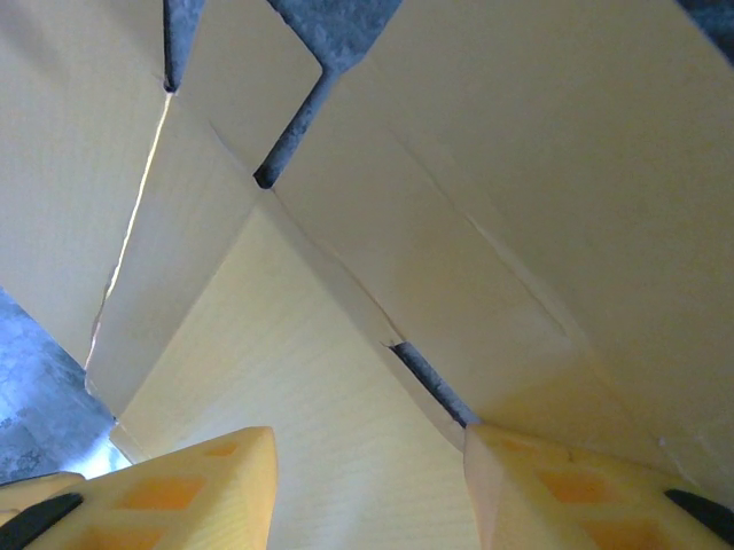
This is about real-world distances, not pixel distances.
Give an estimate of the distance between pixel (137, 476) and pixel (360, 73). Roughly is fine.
about 7 centimeters
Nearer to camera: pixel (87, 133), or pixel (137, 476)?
pixel (137, 476)
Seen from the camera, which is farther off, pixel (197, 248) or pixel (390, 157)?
pixel (197, 248)
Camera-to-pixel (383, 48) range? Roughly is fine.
about 6 centimeters
